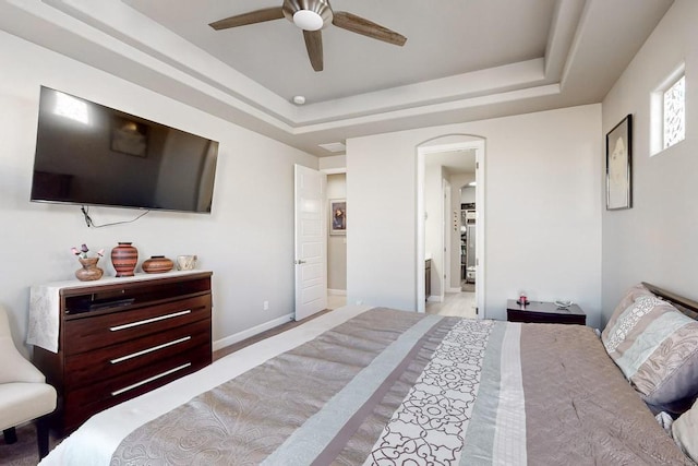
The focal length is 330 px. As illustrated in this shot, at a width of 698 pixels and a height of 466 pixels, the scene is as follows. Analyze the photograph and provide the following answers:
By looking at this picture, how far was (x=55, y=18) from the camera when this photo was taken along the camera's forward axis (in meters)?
2.04

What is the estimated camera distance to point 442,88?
3359 mm

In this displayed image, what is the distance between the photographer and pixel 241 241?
4.00m

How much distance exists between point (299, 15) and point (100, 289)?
7.04ft

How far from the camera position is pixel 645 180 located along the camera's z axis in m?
2.23

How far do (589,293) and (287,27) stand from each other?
372cm

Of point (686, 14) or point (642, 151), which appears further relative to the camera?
point (642, 151)

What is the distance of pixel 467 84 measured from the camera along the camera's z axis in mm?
3258

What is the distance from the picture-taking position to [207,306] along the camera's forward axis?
2.98 meters

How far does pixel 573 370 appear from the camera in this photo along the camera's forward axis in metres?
1.41

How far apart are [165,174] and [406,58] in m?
2.39

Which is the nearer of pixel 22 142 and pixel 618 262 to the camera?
pixel 22 142

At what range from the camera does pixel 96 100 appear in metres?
2.61

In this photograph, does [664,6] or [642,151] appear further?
[642,151]

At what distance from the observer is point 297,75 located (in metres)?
3.31

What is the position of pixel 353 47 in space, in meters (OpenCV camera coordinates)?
(0.04, -1.59, 2.80)

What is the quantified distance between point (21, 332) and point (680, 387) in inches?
139

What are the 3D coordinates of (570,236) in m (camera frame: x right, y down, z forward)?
(2.29, 0.03, 3.38)

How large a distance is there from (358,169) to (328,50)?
1.79m

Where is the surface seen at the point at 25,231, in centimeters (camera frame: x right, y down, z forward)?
(-219, -1, 222)

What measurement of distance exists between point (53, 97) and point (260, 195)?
2327 millimetres

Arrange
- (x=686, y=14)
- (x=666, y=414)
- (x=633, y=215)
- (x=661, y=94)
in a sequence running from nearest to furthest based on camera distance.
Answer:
(x=666, y=414)
(x=686, y=14)
(x=661, y=94)
(x=633, y=215)

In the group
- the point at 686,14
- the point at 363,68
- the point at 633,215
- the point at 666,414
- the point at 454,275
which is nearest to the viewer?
the point at 666,414
